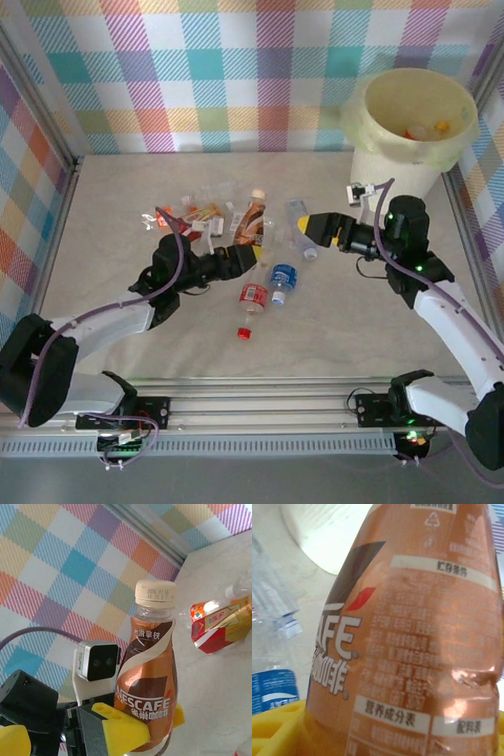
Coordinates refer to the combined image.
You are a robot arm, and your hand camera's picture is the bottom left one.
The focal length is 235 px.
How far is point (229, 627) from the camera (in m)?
0.42
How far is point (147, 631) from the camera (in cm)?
18.5
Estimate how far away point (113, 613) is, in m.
0.81
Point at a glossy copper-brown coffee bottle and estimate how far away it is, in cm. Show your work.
Location: (147, 682)
Opposite edges: (120, 668), (176, 672)
Span in the image = sqrt((176 - 120)^2 + (672 - 668)^2) = 56 px
Actual span ≈ 4.8 cm
Depth = focal length * actual span / span in the image = 235 * 4.8 / 56 = 20.1 cm
